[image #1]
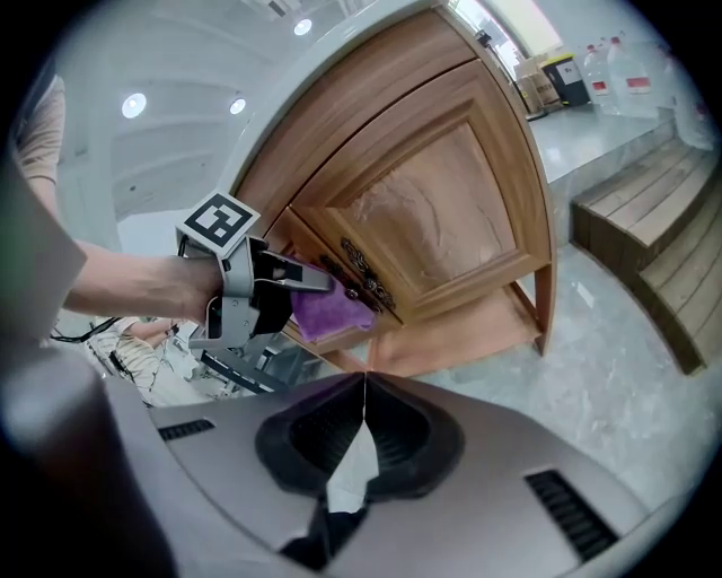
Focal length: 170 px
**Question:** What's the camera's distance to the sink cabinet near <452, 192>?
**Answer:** 17.3 cm

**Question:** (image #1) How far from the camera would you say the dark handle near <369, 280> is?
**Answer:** 26.2 cm

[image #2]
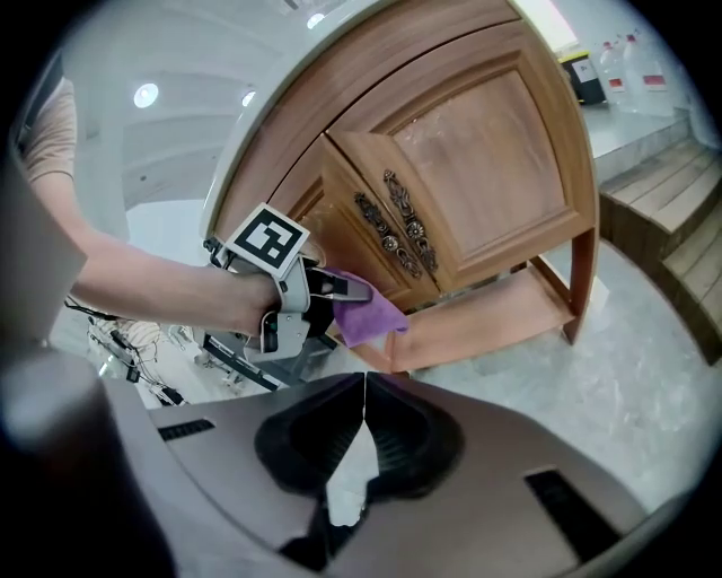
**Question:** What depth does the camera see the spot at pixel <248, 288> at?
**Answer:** 15.4 cm

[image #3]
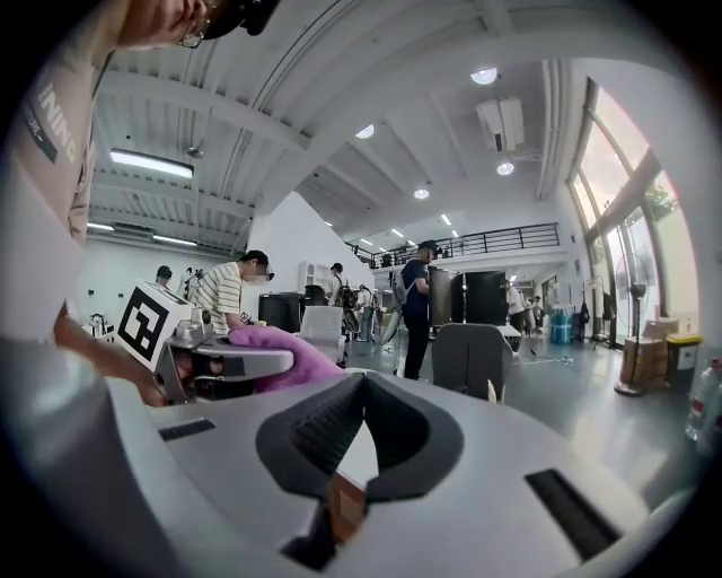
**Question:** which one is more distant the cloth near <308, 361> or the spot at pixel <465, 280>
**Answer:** the spot at pixel <465, 280>

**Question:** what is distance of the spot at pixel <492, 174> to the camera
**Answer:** 405.2 cm

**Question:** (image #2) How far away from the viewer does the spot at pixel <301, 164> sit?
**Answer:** 18.0 cm

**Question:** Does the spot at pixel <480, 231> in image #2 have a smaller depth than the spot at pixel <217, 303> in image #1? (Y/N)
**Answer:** N

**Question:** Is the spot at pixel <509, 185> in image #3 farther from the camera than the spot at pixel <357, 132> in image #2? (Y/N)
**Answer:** Y

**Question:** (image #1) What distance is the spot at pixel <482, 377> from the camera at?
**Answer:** 47.4 cm

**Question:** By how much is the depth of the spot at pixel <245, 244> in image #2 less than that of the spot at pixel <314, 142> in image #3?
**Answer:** 113.7 cm

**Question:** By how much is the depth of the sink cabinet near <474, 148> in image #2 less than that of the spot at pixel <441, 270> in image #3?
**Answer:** 118.7 cm

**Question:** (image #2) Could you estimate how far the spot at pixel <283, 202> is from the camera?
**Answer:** 21.8 cm

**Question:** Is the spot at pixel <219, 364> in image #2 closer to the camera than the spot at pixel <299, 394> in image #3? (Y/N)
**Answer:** N

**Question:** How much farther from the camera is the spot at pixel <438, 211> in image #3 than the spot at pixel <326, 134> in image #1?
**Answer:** 525.1 cm

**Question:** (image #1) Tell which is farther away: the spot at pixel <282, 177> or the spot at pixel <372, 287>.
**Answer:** the spot at pixel <372, 287>

